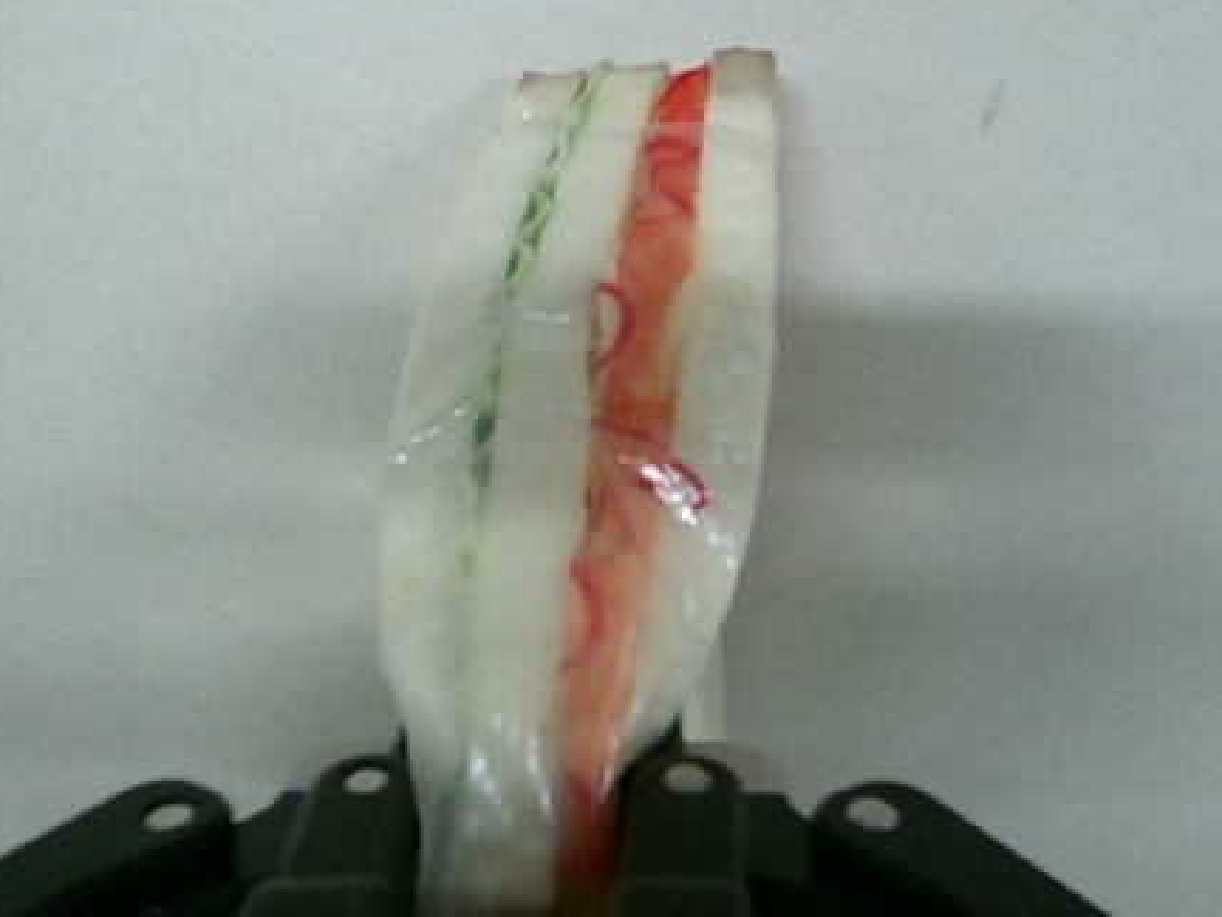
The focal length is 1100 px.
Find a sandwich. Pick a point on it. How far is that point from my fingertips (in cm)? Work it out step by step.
Where the fingertips would meet: at (563, 694), depth ~ 16.3 cm
Sandwich: at (581, 499), depth ~ 13.0 cm
Ahead = object depth - fingertip depth = 13.0 - 16.3 = -3.3 cm
Right of the fingertips ~ 0.5 cm
Down from the fingertips ~ -3.4 cm
Total distance = sqrt(ahead**2 + right**2 + down**2) = sqrt((-3.3)**2 + 0.5**2 + (-3.4)**2) = 4.8 cm
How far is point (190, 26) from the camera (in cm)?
19.8
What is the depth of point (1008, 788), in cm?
22.8
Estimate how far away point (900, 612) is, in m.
0.221
